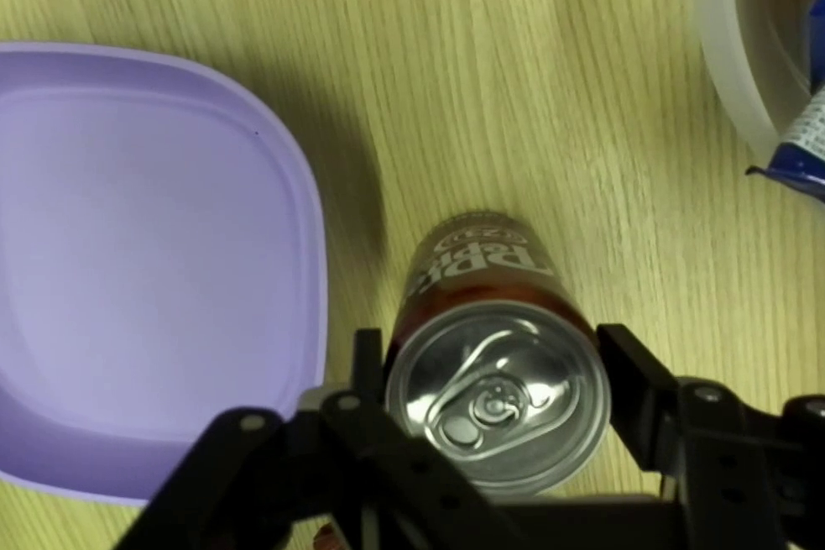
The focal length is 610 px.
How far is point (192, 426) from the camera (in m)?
0.283
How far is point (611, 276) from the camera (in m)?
0.240
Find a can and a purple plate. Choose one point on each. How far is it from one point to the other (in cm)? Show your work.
Can: pixel (497, 376), depth ≈ 14.9 cm
Purple plate: pixel (91, 202), depth ≈ 25.4 cm
Difference across the image ≈ 15.9 cm
Depth difference = 25.4 - 14.9 = 10.5 cm
Distance = √(difference across the image² + depth difference²) = √(15.9² + 10.5²) = 19.1 cm
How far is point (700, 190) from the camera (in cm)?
22.6
